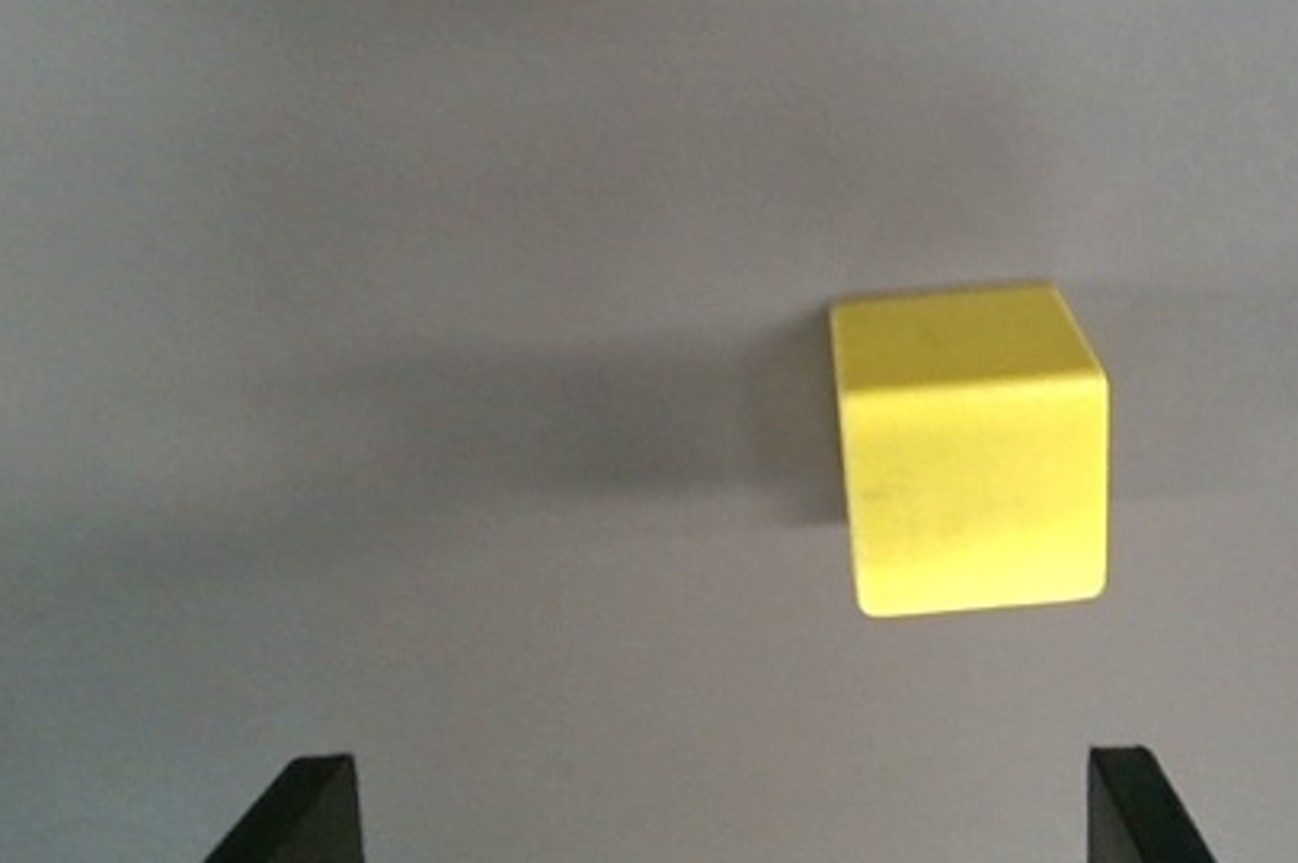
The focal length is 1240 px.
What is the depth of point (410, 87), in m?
0.24
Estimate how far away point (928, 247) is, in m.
0.25
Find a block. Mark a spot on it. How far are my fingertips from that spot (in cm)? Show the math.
Where the fingertips would meet: pixel (725, 771), depth ≈ 16.4 cm
Block: pixel (967, 452), depth ≈ 21.5 cm
Ahead = object depth − fingertip depth = 21.5 − 16.4 = 5.1 cm
Right of the fingertips ≈ 3.9 cm
Down from the fingertips ≈ -3.7 cm
Straight-line distance = √(ahead² + right² + down²) = √(5.1² + 3.9² + (-3.7)²) = 7.4 cm
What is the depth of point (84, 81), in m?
0.24
